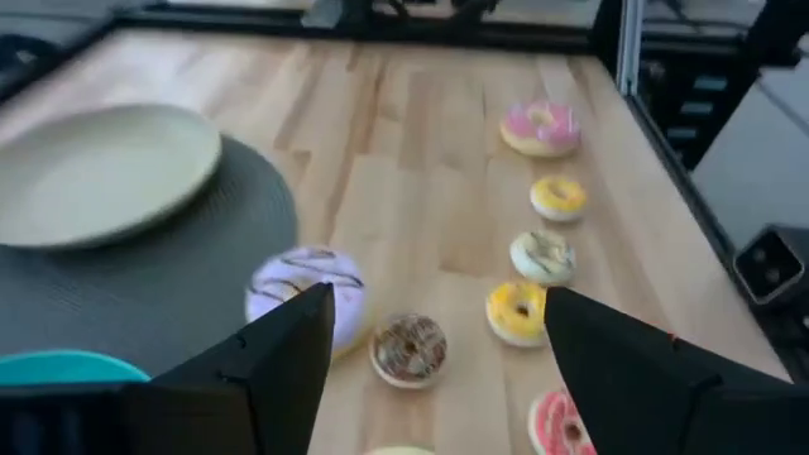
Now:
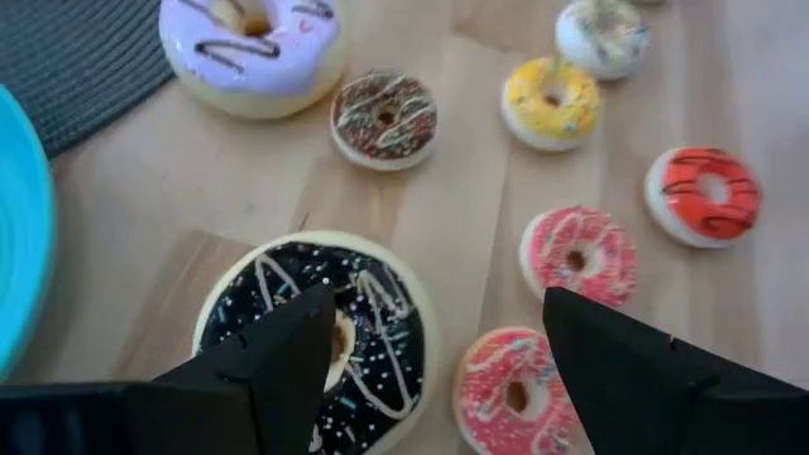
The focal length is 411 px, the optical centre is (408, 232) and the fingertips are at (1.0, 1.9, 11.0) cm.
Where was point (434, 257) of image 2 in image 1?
[468, 448]
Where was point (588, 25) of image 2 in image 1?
[532, 252]
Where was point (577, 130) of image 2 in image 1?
[544, 329]
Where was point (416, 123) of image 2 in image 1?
[433, 350]
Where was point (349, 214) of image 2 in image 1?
[395, 428]
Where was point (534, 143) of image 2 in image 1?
[519, 345]
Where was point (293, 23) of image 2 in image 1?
[340, 295]
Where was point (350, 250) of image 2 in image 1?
out of view
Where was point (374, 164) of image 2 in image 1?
[411, 385]
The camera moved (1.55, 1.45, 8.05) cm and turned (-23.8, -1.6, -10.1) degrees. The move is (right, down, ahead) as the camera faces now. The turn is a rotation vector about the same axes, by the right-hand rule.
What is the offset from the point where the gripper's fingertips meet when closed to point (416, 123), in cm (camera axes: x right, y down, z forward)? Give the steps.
Match in image 1: (433, 350)
Lens distortion: small
Corrected for the turn = (433, 350) rotated by (23.8, 1.6, 10.1) degrees = (438, 180)
Parallax in y = 180 − 123 = 57 px
Pixels from centre = 180 − 232 = -52 px
Depth = (focal length × move down − pixels from centre × move ahead) / parallax = (411 × 1.45 − (-52) × 8.05) / 57 = (595.95 − (-418.6)) / 57 = 1014.55 / 57 = 17.8 cm
Right of the camera = (x − centre x) × depth / focal length = (416 − 408) × 17.8 / 411 = 0.3 cm
Down from the camera = (y − centre y) × depth / focal length = (123 − 232) × 17.8 / 411 = -4.7 cm
Offset = (right, down, depth) − fingertips = (0.3, -4.7, 17.8) − (1.0, 1.9, 11.0) = (-0.7, -6.6, 6.8) cm
Would closing now pinch that exact spot? no
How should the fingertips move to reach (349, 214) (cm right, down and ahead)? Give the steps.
Match in image 1: (395, 428)
Lens distortion: small
Corrected for the turn = (395, 428) rotated by (23.8, 1.6, 10.1) degrees = (391, 241)
Parallax in x = 391 − 349 = 42 px
Pixels from centre = 391 − 408 = -17 px
Depth = (focal length × move right − pixels from centre × move ahead) / parallax = (411 × 1.55 − (-17) × 8.05) / 42 = (637.05 − (-136.85)) / 42 = 773.9 / 42 = 18.4 cm
Right of the camera = (x − centre x) × depth / focal length = (349 − 408) × 18.4 / 411 = -2.6 cm
Down from the camera = (y − centre y) × depth / focal length = (214 − 232) × 18.4 / 411 = -0.8 cm
Offset = (right, down, depth) − fingertips = (-2.6, -0.8, 18.4) − (1.0, 1.9, 11.0) = (-3.6, -2.7, 7.4) cm
Would closing now pinch that exact spot? no
